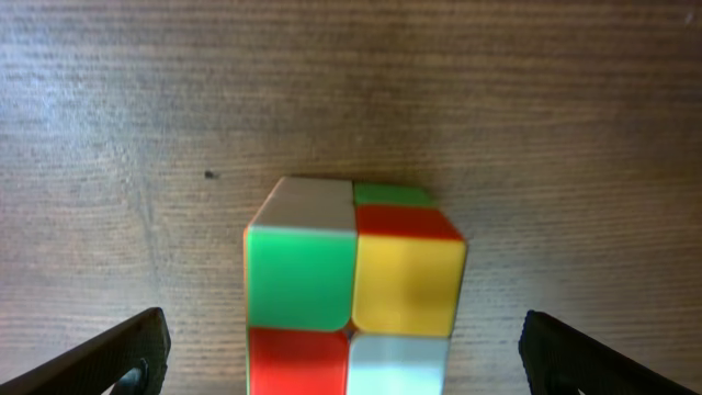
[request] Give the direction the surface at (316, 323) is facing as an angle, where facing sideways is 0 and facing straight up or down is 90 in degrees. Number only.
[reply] 90
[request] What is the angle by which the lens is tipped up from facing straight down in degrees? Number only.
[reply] 15
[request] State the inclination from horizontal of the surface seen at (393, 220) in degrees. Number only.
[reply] 89
